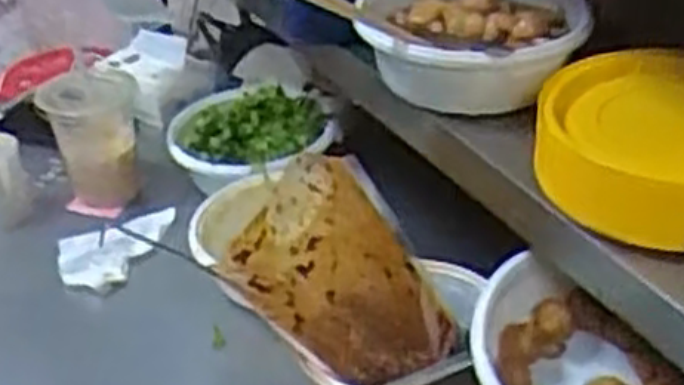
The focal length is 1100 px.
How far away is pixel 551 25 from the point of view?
0.79 meters

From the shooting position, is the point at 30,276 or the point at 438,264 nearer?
the point at 438,264

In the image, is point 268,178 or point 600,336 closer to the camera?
point 600,336

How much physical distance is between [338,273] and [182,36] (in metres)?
0.55

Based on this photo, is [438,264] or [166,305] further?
[166,305]

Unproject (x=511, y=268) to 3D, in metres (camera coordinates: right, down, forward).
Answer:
(0.123, 0.055, 0.788)

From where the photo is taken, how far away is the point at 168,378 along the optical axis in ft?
3.15

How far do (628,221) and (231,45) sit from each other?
79.5 centimetres

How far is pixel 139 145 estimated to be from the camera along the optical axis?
3.886 feet

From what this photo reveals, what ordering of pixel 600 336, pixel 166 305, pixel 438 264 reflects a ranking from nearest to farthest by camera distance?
pixel 600 336
pixel 438 264
pixel 166 305

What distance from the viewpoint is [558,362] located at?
78.3 centimetres

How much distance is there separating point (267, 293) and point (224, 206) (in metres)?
0.29

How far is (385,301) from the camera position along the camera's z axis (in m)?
0.83

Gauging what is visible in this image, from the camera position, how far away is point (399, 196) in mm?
879

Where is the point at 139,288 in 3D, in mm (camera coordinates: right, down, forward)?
(-184, 87, 1016)

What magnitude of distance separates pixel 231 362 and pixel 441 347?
0.19 metres

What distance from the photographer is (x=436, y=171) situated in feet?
2.63

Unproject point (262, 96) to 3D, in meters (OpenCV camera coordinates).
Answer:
(-0.083, -0.101, 1.172)

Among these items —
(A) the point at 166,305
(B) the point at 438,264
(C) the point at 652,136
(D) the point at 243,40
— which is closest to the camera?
(C) the point at 652,136

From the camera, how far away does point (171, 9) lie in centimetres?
115.6

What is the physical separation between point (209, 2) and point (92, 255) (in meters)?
0.36

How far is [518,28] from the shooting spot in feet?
2.71

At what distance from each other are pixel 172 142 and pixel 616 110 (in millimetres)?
516
